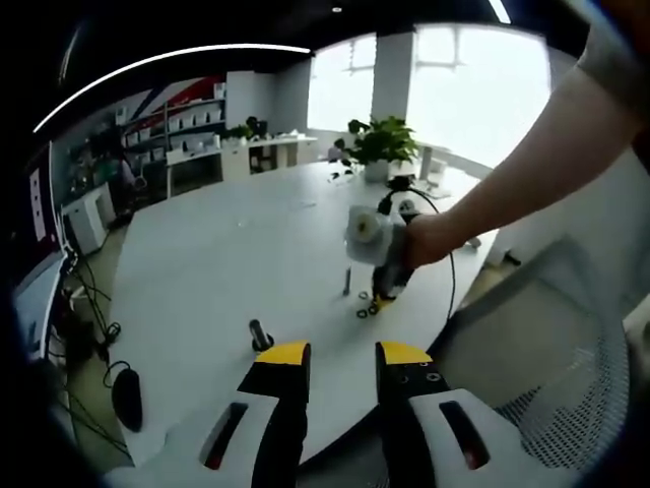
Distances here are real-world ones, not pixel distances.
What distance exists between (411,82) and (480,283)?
8.175ft

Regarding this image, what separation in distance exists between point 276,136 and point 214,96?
260.6cm

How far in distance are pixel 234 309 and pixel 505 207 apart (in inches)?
17.27

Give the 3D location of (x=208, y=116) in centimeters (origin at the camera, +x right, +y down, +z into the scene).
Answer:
(-316.8, -317.8, 375.1)

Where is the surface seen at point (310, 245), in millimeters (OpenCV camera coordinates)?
(-75, -7, 538)

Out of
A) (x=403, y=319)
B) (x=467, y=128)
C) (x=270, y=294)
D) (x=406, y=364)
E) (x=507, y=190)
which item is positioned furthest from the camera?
(x=467, y=128)

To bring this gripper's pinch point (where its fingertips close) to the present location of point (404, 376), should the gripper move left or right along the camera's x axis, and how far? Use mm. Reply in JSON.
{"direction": "right", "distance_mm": 30}

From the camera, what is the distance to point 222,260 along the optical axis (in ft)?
1.510

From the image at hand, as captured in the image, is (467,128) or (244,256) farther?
(467,128)

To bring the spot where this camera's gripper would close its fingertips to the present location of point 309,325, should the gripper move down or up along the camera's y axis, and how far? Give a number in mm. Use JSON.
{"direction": "down", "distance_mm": 77}

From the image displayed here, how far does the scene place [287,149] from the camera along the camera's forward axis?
341.5 cm

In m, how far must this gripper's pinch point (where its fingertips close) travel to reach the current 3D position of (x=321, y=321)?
0.235

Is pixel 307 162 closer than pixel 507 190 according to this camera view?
No

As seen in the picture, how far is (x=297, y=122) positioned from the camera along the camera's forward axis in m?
4.232

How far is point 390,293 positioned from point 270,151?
4232mm

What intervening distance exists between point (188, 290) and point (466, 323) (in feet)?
1.795

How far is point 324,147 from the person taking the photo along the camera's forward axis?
12.809 feet

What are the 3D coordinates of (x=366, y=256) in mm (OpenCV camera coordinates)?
(32, 10, 266)

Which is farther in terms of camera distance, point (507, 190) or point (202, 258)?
point (202, 258)

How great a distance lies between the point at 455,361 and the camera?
267 mm

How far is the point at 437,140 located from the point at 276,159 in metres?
2.713

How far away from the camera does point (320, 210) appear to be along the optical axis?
0.719 meters

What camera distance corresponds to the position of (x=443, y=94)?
1.919 m

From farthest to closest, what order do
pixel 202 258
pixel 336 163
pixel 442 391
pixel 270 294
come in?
pixel 336 163
pixel 202 258
pixel 270 294
pixel 442 391

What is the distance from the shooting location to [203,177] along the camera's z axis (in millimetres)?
3856

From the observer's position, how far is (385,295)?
32.8 centimetres

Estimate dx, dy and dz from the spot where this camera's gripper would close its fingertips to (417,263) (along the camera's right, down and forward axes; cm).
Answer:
(10.6, -3.0, 14.8)
